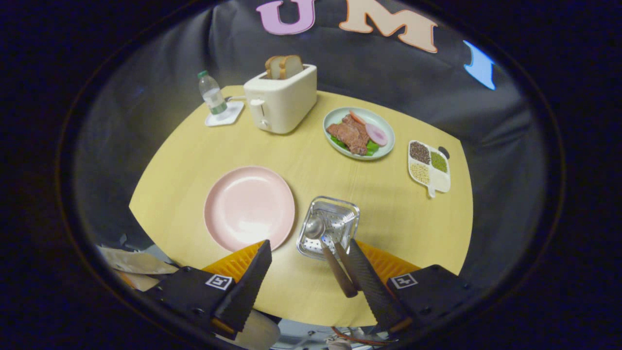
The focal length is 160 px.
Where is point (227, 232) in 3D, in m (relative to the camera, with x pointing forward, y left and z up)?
(0.295, 0.191, -0.129)

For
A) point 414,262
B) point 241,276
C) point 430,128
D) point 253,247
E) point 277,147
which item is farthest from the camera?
point 430,128

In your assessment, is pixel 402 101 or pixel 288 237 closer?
pixel 288 237

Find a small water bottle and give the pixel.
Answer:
(212,95)

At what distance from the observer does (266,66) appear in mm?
281

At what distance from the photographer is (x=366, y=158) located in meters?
0.353

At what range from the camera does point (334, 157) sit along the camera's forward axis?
1.262 feet

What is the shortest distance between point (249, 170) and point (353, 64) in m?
0.533

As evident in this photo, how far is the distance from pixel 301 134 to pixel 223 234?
35.0 cm

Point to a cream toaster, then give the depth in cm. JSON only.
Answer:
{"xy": [281, 99], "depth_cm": 29.7}

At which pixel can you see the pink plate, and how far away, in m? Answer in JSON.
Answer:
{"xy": [249, 207], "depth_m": 0.327}

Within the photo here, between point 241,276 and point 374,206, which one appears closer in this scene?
point 241,276

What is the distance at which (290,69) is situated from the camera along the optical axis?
298 millimetres

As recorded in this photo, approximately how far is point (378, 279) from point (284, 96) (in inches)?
14.48

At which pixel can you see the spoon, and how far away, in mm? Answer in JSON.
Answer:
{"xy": [316, 227], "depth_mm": 274}

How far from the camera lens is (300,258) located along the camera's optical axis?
0.286 meters

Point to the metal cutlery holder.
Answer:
(340, 214)

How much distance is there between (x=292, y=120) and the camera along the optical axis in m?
0.377

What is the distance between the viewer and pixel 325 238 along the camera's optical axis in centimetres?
28.6

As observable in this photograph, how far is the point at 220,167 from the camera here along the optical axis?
376 mm

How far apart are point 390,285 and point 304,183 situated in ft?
1.011

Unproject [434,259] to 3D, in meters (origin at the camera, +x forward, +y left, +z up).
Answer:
(0.262, -0.299, -0.223)
